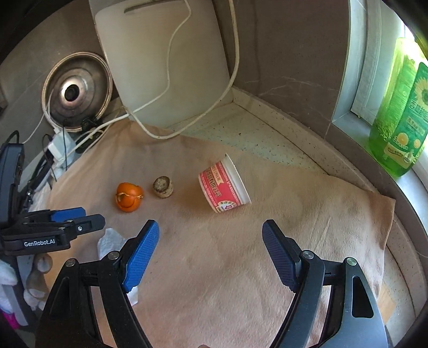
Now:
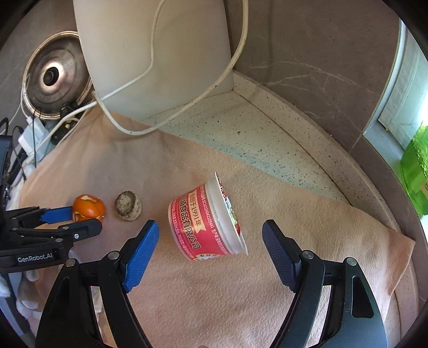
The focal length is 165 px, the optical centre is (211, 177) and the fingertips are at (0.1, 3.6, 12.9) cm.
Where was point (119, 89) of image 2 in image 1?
[147, 104]
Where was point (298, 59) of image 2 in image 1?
[278, 73]
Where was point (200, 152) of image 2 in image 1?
[213, 147]
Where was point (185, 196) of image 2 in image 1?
[209, 168]
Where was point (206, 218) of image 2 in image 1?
[224, 177]
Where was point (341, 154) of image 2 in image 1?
[318, 140]
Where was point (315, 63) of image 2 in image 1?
[290, 75]
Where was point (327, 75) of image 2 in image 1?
[300, 83]
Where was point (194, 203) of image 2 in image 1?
[215, 169]
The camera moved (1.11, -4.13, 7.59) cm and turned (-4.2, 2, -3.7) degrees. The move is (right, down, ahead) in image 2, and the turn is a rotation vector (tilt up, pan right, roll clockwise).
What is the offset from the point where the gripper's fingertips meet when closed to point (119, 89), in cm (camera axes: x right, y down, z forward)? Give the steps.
In image 1: (147, 104)
Lens distortion: too large to triangulate
Depth ≈ 19.6 cm
Right of the camera ≈ -13.9 cm
Down from the camera ≈ -13.4 cm
Offset = (right, down, depth) − fingertips = (-13.9, -13.4, 19.6) − (0.1, 3.6, 12.9) = (-14.0, -17.0, 6.7) cm
If I closed now, would that point be between the fingertips? no
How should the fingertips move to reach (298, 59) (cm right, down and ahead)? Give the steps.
In image 1: (278, 73)
Lens distortion: too large to triangulate
Depth ≈ 16.4 cm
Right of the camera ≈ 12.3 cm
Down from the camera ≈ -16.7 cm
Offset = (right, down, depth) − fingertips = (12.3, -16.7, 16.4) − (0.1, 3.6, 12.9) = (12.2, -20.3, 3.5) cm
If I closed now, would that point be between the fingertips? no
